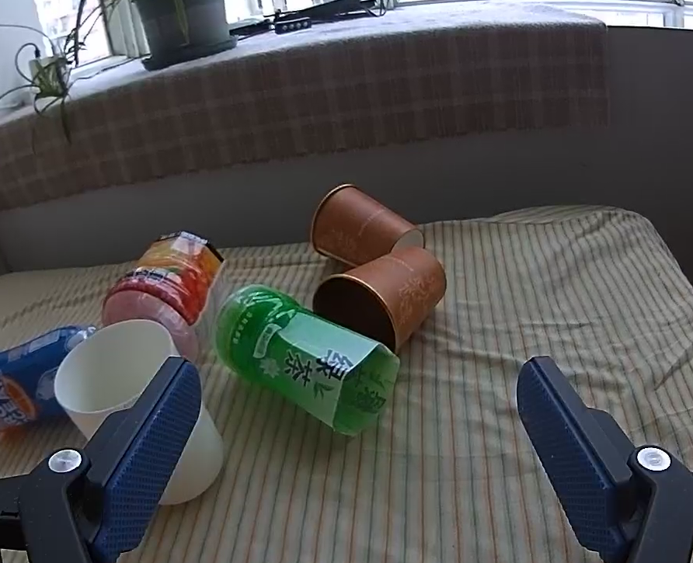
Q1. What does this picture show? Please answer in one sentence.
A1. A gripper's two jaws reach over a striped cloth where cups and colourful drink containers are scattered.

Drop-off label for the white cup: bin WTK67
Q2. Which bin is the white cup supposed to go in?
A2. Bin WTK67

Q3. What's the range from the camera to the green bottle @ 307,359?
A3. about 27.8 cm

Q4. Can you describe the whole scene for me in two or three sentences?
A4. Several cups and drink containers, including a green one with Chinese lettering and two brown cups, lie on a striped cloth. Behind them is a ledge covered with a checked cloth, with a potted plant near a window. Two dark blue gripper pads come in from the lower corners.

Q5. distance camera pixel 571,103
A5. about 50.7 cm

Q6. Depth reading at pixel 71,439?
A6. about 31.2 cm

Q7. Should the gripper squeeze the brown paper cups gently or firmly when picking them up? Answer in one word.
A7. Gently

